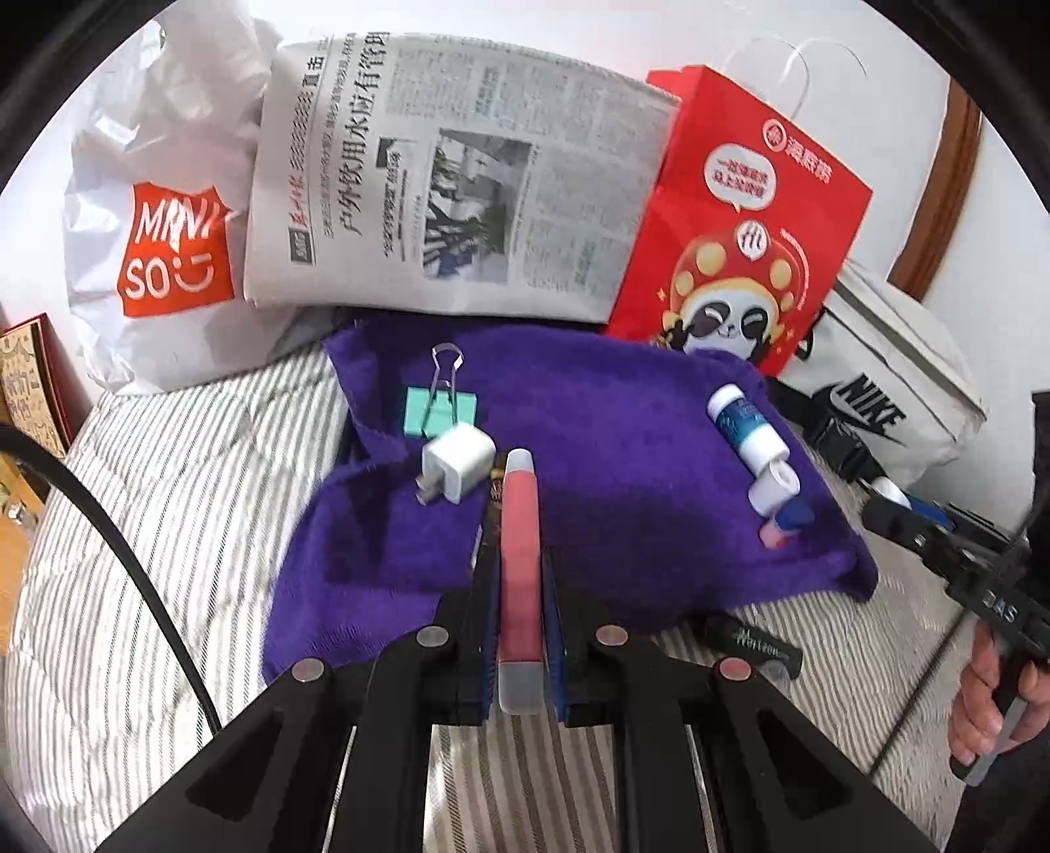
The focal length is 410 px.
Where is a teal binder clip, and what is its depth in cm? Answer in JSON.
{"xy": [441, 409], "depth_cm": 23.3}
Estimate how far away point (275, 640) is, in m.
0.129
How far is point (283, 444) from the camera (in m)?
0.217
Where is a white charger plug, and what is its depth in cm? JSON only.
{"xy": [455, 470], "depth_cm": 19.3}
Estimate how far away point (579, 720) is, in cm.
6.5
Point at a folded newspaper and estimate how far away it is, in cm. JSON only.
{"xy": [459, 176], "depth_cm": 20.8}
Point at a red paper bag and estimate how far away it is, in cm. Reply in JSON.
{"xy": [741, 222], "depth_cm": 24.9}
